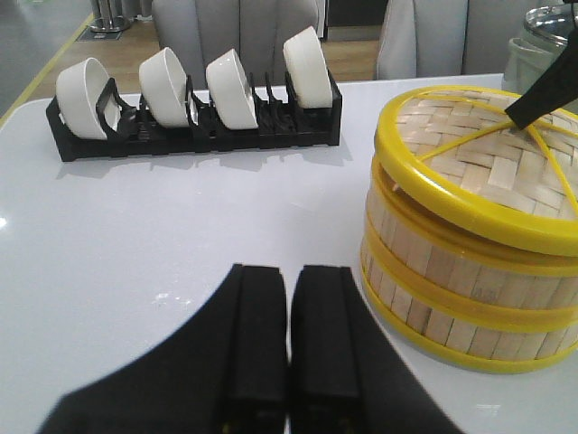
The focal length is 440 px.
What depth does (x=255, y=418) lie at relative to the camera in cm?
7.2

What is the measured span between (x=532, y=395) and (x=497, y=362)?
3.6 cm

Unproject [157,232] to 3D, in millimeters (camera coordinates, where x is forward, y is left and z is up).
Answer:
(512, 152, -41)

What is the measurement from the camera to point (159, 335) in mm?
400

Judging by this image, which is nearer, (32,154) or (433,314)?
(433,314)

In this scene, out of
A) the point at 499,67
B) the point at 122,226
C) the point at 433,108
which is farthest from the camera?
the point at 499,67

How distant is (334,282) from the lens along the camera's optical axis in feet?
0.350

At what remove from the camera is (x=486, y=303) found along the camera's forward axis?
330mm

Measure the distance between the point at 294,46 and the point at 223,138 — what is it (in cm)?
16.4

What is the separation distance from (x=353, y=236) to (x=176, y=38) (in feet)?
3.514

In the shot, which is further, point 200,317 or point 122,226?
point 122,226

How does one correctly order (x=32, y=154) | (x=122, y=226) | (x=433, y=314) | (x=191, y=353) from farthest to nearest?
(x=32, y=154)
(x=122, y=226)
(x=433, y=314)
(x=191, y=353)

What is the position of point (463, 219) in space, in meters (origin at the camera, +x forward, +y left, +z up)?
(0.296, -0.116, -0.015)

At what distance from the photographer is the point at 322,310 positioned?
95 millimetres

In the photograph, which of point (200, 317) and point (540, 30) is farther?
point (540, 30)

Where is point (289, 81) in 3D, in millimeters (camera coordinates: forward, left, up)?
(665, 1, 172)

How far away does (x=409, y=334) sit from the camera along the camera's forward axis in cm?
38.8

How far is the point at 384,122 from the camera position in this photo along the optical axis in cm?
37.4

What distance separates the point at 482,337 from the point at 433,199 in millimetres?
128

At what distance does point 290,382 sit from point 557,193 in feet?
0.995

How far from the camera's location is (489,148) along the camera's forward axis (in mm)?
353

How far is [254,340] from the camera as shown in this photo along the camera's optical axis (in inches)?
3.35

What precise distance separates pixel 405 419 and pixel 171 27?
1415 millimetres
